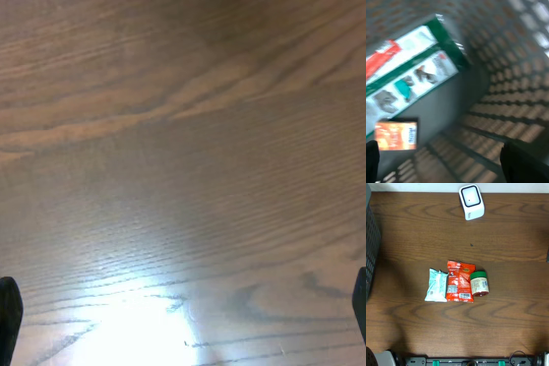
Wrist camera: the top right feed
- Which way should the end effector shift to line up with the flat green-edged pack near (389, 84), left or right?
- left
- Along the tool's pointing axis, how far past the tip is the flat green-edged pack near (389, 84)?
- 23.9 centimetres
